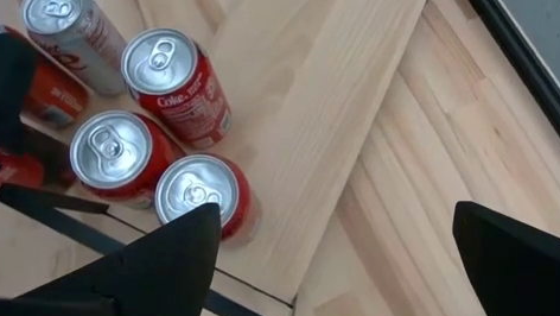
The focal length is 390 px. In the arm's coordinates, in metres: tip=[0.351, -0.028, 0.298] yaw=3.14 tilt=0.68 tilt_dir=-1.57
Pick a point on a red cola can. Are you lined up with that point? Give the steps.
Red cola can: at (122, 152)
Spot straight below the gripper: (319, 261)
Gap right in the image ≈ -0.135 m
Gap up in the image ≈ 0.064 m
Image right, in the arm's axes = (cos(yaw), sin(yaw)) = (cos(3.14), sin(3.14)) = (-1.000, 0.002)
Image up, in the arm's axes = (-sin(yaw), cos(yaw)) = (-0.002, -1.000)
Move = gap right × image right + gap up × image up = -0.135 × (-1.000, 0.002) + 0.064 × (-0.002, -1.000) = (0.135, -0.064) m
Target = tip + move = (0.351, -0.028) + (0.135, -0.064) = (0.486, -0.092) m
Distance to move = √(0.135² + (-0.064)²) = 0.149 m
Lined up (within 0.02 m)? 0.149 ≥ 0.02, so no
